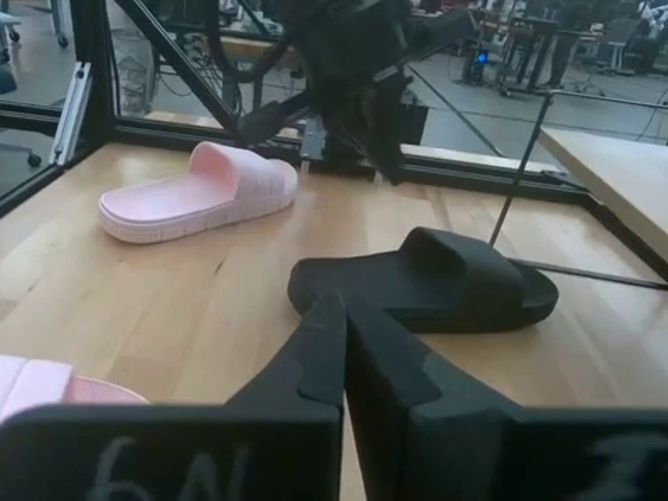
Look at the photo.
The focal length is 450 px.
> Tell me how far into the scene the spot at pixel [144, 164] sits, measured from the camera. In millimetres, please. Roughly is fine.
Around 591 mm
> Tell me how far into the scene the spot at pixel [450, 311] sits, measured from the camera. In millimetres, please. Roughly is fine.
Around 367 mm
> Tell me how far into the scene the spot at pixel [244, 31] sits, measured from the camera. In millimetres, please. Roughly is fine.
Around 1845 mm
> Tell me how far into the scene the spot at pixel [81, 238] sits, measured from the camera. In millimetres, please. Roughly is fine.
Around 416 mm
> Tell me how far into the scene the spot at pixel [437, 112] sits, measured from the camera. In millimetres, please. Roughly is fine.
Around 4016 mm
> Tell me how far into the scene the spot at pixel [369, 452] sits, measured from the camera. In millimetres, please. Roughly is fine.
Around 83 mm
> If I'm looking through this camera, how far away is the spot at pixel [547, 28]? In millimetres, please. Roughly is fine.
Around 4238 mm
